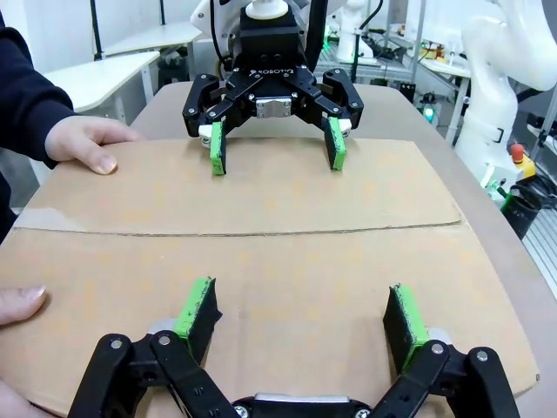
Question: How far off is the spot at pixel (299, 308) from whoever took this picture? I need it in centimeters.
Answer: 14.1 centimeters

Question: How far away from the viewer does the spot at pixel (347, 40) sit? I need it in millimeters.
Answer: 1390 millimeters

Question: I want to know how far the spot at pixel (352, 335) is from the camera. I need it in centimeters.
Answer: 12.9 centimeters

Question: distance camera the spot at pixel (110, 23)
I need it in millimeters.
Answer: 1723 millimeters

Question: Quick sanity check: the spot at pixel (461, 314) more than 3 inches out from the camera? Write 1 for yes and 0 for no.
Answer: 1

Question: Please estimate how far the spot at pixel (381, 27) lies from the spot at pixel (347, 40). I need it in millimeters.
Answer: 869 millimeters

